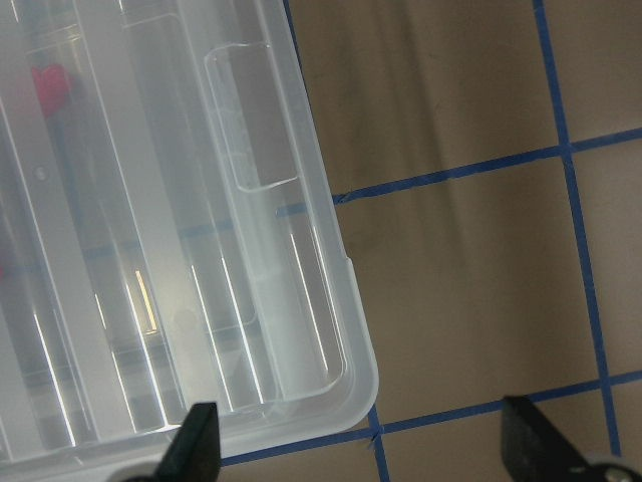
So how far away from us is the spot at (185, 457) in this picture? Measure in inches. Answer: I'd say 4.5 in.
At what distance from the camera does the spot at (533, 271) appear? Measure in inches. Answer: About 18.4 in from the camera.
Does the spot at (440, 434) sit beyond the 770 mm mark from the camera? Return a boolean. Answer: false
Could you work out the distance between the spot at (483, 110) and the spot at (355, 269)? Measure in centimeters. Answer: That's roughly 19.9 cm.
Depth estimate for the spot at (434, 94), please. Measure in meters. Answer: Looks like 0.454 m.
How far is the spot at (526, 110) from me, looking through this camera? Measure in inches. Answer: The camera is 17.9 in from the spot at (526, 110).
